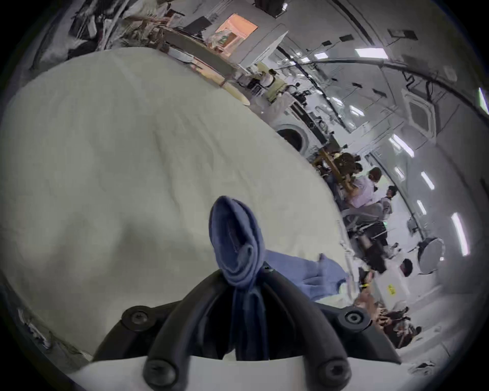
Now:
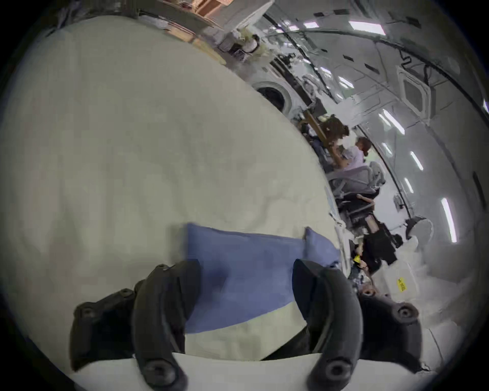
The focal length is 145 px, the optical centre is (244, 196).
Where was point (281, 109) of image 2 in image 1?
[299, 149]
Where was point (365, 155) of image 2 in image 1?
[376, 182]
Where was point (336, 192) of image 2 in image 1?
[350, 226]
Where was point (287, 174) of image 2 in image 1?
[306, 213]
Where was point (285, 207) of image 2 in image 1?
[306, 238]
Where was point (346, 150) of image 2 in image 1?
[358, 180]
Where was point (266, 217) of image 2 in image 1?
[294, 245]
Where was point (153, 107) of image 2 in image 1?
[222, 166]
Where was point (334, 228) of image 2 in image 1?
[344, 256]
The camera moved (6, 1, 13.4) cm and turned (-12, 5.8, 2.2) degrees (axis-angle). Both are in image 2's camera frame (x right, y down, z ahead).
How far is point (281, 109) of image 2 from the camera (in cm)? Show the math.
In image 1: (299, 149)
Lens distortion: too large to triangulate
Estimated depth: about 121.3 cm
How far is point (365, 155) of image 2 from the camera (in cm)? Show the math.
In image 1: (376, 182)
Lens distortion: too large to triangulate
Estimated depth: about 127.7 cm
